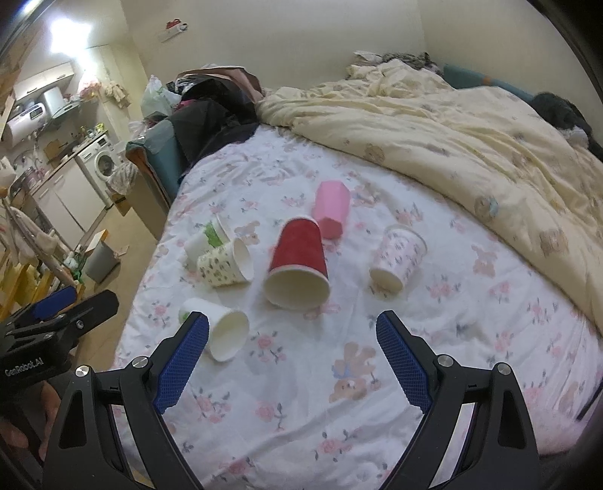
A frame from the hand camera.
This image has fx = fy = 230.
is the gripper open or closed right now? it's open
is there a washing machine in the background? yes, there is
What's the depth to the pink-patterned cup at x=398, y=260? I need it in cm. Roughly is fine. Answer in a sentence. I'd estimate 27 centimeters.
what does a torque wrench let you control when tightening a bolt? how much torque is applied
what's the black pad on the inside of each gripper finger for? the pads are blue, not black
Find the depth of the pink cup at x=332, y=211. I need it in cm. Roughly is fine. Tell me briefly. About 38 centimeters.
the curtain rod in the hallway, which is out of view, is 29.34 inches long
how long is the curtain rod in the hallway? 29.34 inches
